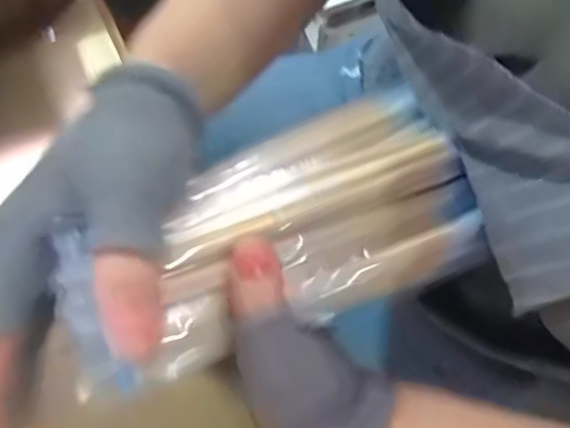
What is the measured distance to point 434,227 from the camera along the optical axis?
0.282m

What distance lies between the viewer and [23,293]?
216 millimetres

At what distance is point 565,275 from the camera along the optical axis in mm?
228

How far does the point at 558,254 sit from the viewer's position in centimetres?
23.0

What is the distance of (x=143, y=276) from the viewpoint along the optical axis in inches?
7.56

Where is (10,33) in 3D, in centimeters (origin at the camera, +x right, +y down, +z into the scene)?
(-22.4, -14.7, 48.7)

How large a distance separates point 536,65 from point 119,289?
0.615ft

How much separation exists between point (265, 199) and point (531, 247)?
110mm

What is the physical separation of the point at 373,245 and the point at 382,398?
0.237ft

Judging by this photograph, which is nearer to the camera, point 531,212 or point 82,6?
point 531,212

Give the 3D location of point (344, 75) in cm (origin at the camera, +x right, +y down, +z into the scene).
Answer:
(5.1, -11.9, 51.1)

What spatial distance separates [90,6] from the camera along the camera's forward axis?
498mm

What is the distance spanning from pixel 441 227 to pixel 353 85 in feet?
0.822

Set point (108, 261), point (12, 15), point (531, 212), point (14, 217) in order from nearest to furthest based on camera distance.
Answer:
point (108, 261), point (14, 217), point (531, 212), point (12, 15)

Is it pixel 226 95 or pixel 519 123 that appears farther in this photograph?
pixel 226 95

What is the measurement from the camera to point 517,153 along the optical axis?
23.8cm

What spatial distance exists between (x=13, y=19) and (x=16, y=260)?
1.143ft

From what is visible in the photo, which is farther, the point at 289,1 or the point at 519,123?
the point at 289,1

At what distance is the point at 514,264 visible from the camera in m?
0.253

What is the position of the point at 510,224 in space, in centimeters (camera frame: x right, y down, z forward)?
(9.6, 0.4, 25.2)

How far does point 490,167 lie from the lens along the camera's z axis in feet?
0.835

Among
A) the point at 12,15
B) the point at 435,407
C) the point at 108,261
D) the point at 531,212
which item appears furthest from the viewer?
the point at 12,15

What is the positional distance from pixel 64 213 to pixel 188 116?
0.065m
